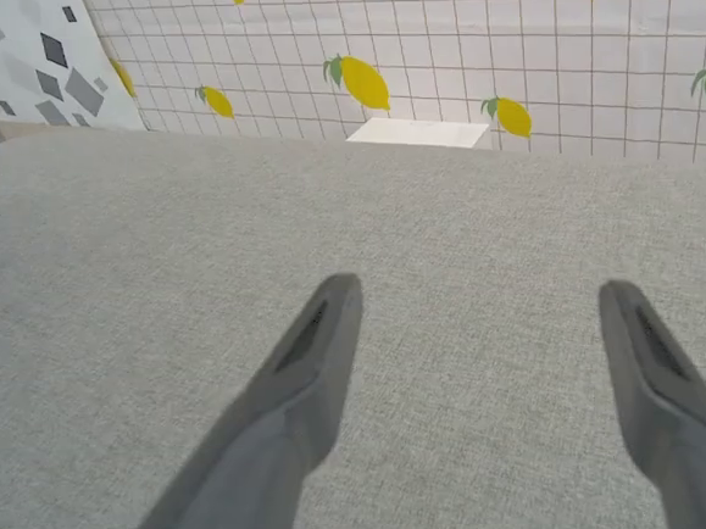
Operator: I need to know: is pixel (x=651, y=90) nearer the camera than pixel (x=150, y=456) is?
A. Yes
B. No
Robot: B.
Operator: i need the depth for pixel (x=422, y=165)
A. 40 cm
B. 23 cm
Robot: A.
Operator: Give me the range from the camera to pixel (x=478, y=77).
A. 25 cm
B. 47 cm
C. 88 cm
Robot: C.
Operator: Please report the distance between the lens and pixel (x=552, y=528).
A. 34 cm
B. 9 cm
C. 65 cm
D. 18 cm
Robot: D.
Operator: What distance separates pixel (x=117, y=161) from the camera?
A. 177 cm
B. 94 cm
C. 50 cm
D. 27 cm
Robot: C.
